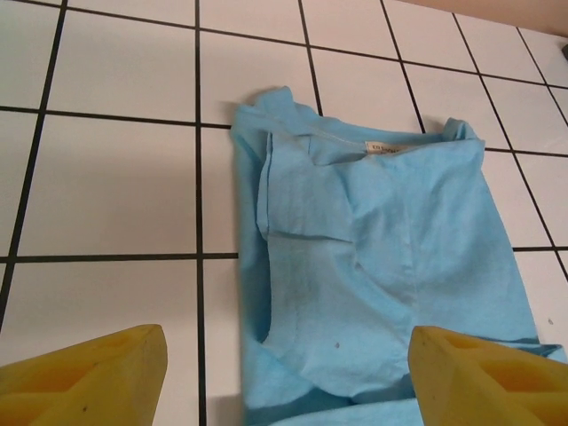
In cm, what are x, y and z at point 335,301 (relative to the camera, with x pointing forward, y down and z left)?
(21.1, 5.2, -3.2)

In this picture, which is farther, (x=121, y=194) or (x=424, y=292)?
(x=424, y=292)

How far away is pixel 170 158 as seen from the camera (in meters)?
0.238

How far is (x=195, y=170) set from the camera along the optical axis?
23.9 cm

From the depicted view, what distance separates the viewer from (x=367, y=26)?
14.16 inches

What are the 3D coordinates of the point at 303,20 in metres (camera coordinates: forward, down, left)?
(0.336, -0.187, -0.021)

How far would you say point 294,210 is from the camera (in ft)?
0.789

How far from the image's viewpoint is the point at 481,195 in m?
0.298

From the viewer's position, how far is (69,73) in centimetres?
24.4

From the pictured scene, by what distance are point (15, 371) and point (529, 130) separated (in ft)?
1.454

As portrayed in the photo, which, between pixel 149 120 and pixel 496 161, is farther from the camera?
pixel 496 161

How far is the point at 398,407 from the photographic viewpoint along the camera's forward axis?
0.678 feet

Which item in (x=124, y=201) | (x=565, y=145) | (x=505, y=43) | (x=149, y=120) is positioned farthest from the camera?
(x=505, y=43)

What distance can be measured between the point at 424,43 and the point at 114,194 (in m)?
0.348

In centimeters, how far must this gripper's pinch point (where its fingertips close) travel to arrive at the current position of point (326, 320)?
11.4

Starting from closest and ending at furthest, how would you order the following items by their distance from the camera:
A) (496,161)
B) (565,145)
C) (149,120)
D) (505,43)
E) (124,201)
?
(124,201), (149,120), (496,161), (565,145), (505,43)

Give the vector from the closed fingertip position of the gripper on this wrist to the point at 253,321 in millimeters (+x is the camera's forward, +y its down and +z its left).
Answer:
(112, 28, 18)

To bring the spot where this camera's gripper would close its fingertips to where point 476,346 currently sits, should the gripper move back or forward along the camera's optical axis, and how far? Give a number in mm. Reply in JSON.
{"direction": "back", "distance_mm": 17}

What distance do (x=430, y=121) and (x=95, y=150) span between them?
28.2cm

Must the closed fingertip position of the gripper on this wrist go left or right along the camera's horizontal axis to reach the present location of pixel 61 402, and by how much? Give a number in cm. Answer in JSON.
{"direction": "left", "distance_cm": 3.8}

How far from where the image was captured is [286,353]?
0.195 m

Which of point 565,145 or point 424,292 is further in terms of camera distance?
point 565,145

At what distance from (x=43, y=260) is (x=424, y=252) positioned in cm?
24.8

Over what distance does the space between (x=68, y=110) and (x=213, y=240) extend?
13.2cm

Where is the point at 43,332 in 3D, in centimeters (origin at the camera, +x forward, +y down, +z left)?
(17.8, 6.0, 12.3)

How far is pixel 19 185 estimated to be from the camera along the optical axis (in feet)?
0.671

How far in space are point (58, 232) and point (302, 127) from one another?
0.184 metres
